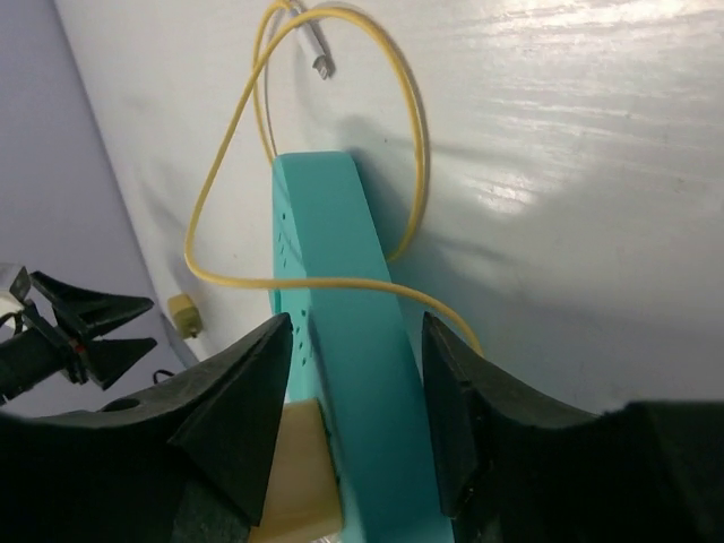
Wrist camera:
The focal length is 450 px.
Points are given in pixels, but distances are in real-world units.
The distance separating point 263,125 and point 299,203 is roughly 10.5 centimeters.
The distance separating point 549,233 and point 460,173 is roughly 3.5 centimeters.
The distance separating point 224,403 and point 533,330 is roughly 9.9 centimeters.
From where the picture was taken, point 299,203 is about 15.8 centimeters away.
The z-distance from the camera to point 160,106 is 38.3 centimeters.
